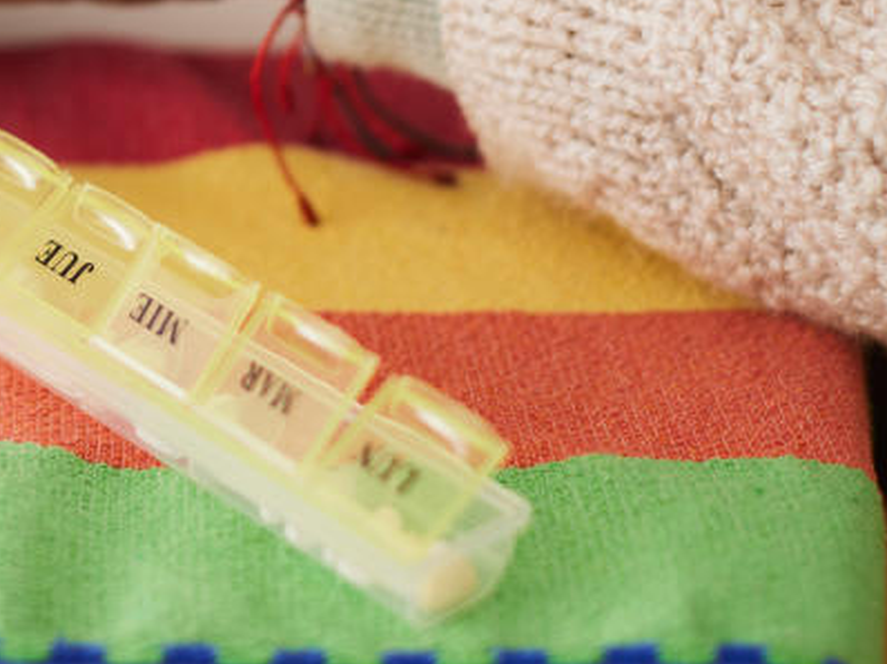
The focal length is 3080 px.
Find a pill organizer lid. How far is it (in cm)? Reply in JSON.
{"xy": [437, 422], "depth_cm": 48.0}
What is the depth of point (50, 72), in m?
0.596
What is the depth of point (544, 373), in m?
0.511
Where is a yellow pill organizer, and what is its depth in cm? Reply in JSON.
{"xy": [132, 326], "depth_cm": 50.1}
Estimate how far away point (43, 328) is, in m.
0.503
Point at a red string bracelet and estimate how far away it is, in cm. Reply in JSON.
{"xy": [333, 85], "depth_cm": 58.6}
